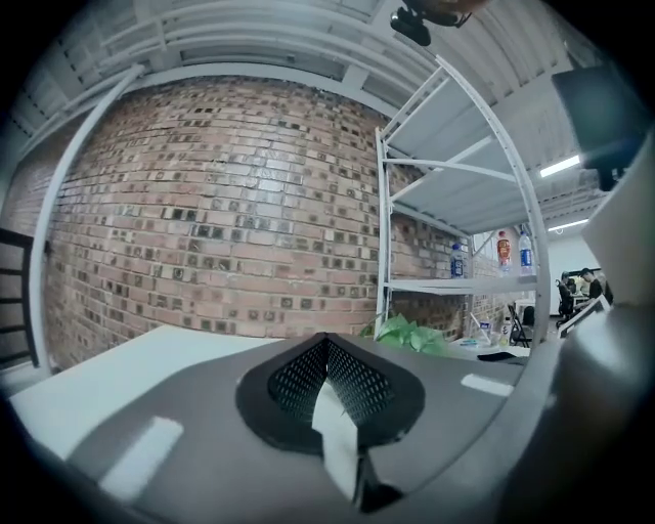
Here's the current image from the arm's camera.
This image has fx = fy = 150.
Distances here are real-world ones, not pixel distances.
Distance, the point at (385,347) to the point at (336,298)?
58.4 centimeters
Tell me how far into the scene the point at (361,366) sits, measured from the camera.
7.0 centimeters
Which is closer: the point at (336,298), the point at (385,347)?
the point at (385,347)
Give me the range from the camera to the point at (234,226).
55.4 centimeters
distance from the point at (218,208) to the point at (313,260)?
45.6 centimeters
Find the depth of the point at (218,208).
53.7 centimeters
